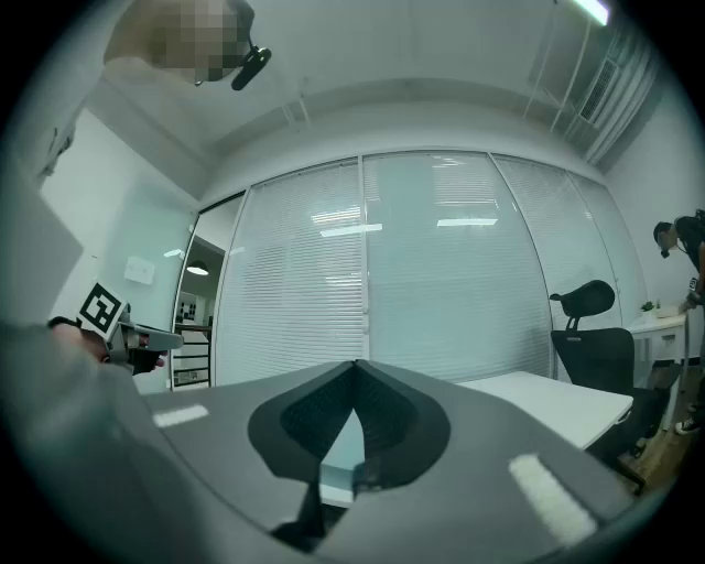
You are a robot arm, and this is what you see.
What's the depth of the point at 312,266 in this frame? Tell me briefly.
In this image, the depth of the point at 312,266 is roughly 97.7 centimetres.

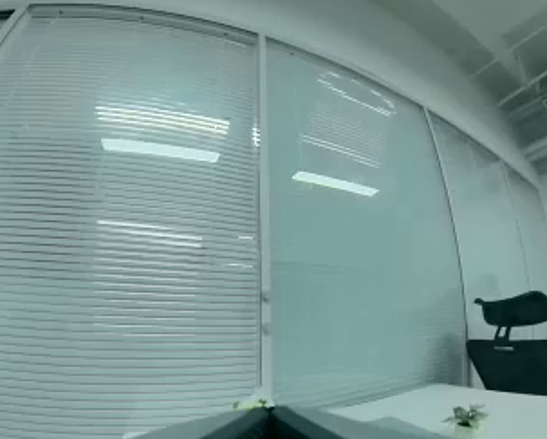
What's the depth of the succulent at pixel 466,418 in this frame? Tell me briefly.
In this image, the depth of the succulent at pixel 466,418 is roughly 42.1 centimetres.

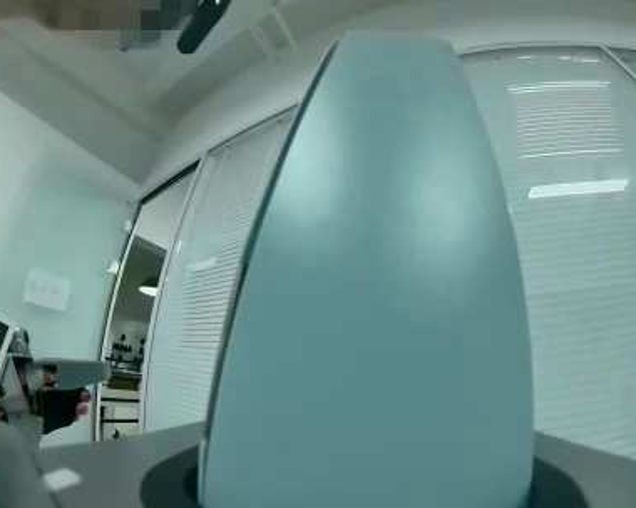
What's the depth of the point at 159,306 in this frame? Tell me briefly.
In this image, the depth of the point at 159,306 is roughly 112.3 centimetres.

